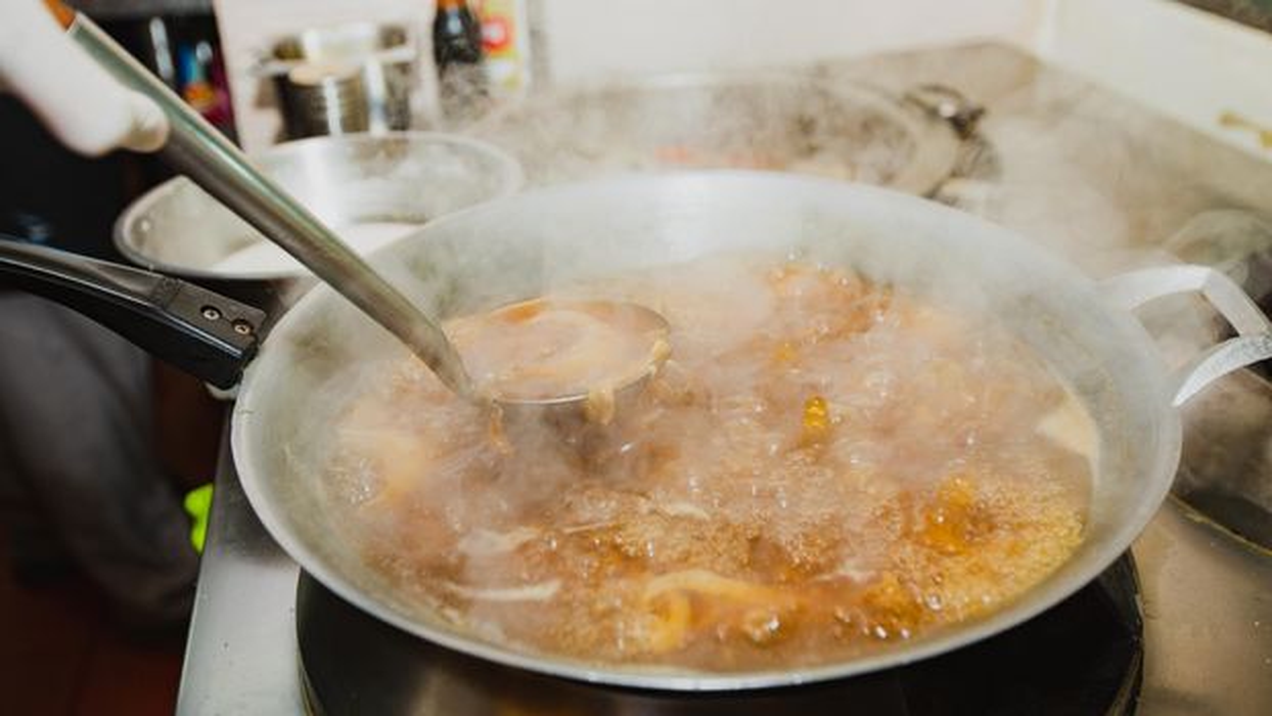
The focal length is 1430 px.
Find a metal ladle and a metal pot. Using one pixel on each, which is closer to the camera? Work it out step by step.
Metal ladle: pixel (285, 219), depth: about 57.6 cm
Metal pot: pixel (320, 187), depth: about 102.6 cm
Compare the depths: 57.6 < 102.6
Closer: metal ladle
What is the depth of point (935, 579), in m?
0.616
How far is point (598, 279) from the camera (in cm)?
85.3
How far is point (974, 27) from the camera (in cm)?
139.4
